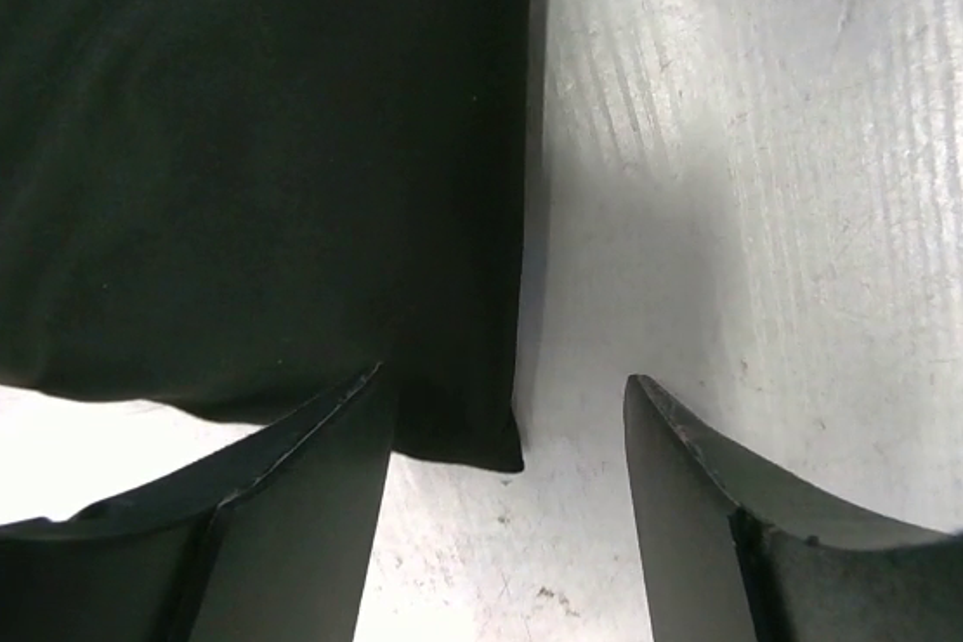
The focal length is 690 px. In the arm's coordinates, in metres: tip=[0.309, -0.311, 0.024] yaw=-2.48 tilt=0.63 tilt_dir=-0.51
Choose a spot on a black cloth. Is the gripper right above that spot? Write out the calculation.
Black cloth: pixel (252, 92)
Going straight down, the gripper lands at: (522, 368)
Gap right in the picture ≈ -0.061 m
Gap up in the picture ≈ 0.062 m
Picture right, in the arm's axes = (cos(yaw), sin(yaw)) = (cos(-2.48), sin(-2.48)) = (-0.789, -0.614)
Picture up, in the arm's axes = (-sin(yaw), cos(yaw)) = (0.614, -0.789)
Move = gap right · picture right + gap up · picture up = -0.061 · (-0.789, -0.614) + 0.062 · (0.614, -0.789) = (0.086, -0.011) m
Goal = tip + move = (0.309, -0.311) + (0.086, -0.011) = (0.395, -0.322) m
Distance to move = √(0.086² + (-0.011)²) = 0.087 m
Lined up (within 0.02 m)? 0.087 ≥ 0.02, so no
